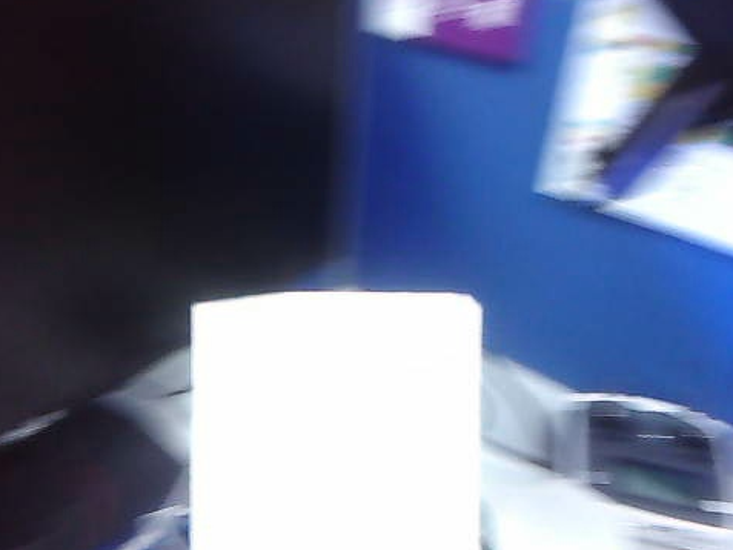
Which is further off, the surface at (517,398) or the surface at (43,432)?
the surface at (517,398)
What's the distance to the surface at (598,484) from the camera position?
61.6 cm
What's the depth to the surface at (718,516)?
59.0 cm
Give me the depth of the surface at (590,401).
69.7 cm
Checking: how far is the surface at (69,203) from my camera right now?
40.2 cm
